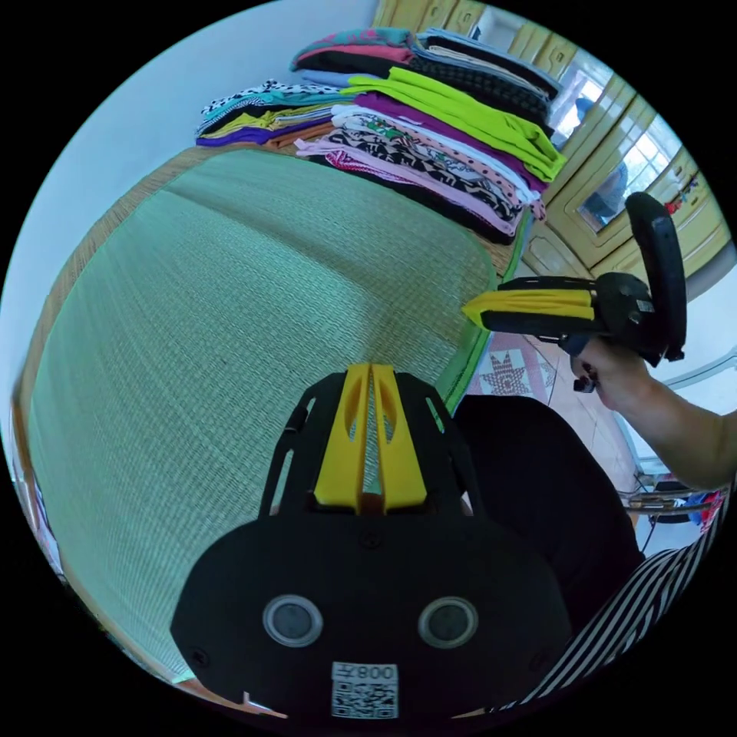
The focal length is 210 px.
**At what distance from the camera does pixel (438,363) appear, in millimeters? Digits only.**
177

